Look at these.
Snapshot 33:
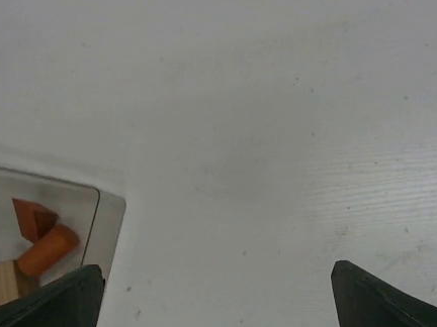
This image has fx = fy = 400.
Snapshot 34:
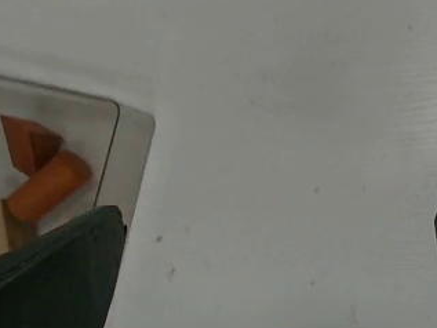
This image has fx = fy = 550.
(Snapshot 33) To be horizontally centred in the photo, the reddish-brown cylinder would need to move right.
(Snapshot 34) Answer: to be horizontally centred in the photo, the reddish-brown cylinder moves right.
